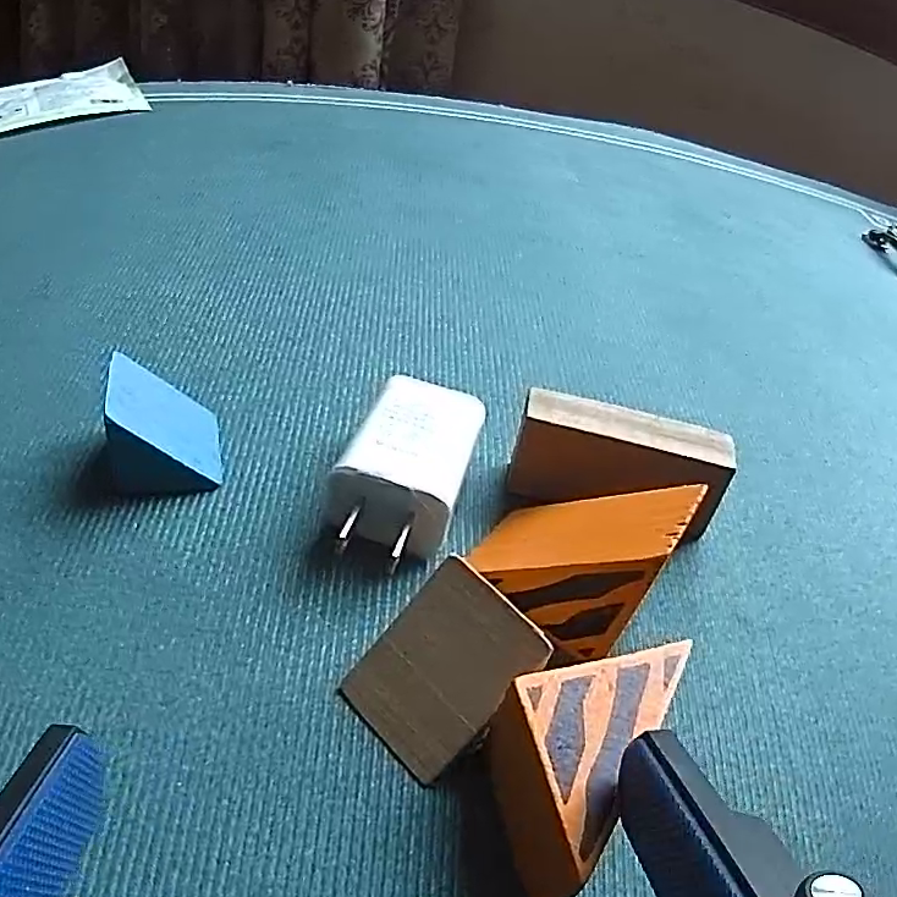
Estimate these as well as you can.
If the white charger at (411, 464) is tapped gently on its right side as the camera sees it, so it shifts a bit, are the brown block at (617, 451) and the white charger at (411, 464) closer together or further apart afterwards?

Further apart

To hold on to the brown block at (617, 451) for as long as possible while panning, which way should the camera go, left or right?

Right

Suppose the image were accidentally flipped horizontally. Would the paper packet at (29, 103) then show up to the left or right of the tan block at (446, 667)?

Right

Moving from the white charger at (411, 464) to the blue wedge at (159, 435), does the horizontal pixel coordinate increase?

No

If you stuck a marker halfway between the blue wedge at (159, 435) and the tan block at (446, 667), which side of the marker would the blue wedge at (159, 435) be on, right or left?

Left

